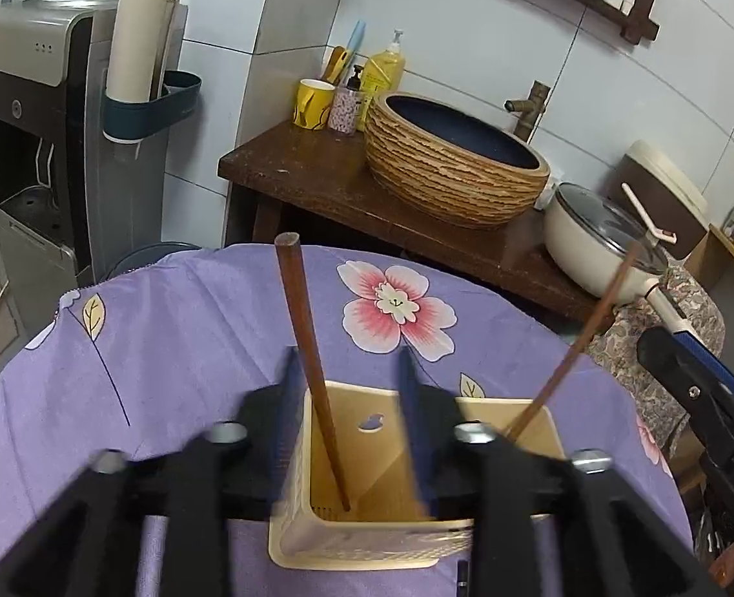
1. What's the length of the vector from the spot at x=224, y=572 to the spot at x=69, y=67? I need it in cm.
59.7 cm
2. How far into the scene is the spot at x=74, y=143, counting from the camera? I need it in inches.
17.4 in
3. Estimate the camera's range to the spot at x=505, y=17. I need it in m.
0.742 m
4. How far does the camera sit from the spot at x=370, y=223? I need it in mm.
641 mm
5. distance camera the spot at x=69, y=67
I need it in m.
0.353 m
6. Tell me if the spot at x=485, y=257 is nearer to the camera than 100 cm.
yep
